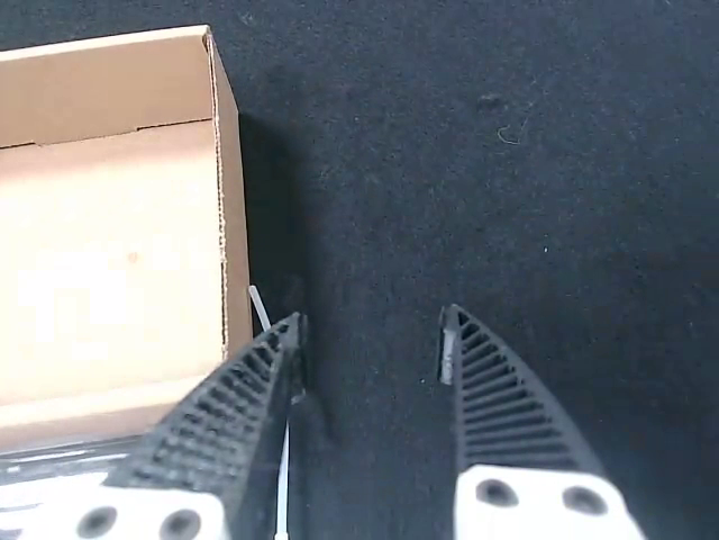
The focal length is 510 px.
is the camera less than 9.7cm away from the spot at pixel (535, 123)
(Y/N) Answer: N.
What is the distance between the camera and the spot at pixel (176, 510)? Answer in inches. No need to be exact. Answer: 3in.
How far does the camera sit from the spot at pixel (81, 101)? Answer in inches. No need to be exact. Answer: 9in.
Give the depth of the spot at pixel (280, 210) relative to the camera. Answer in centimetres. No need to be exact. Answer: 23cm.
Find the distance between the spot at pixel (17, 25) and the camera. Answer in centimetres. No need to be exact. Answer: 29cm.
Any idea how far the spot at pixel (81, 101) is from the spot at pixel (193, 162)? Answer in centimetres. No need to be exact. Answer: 5cm.
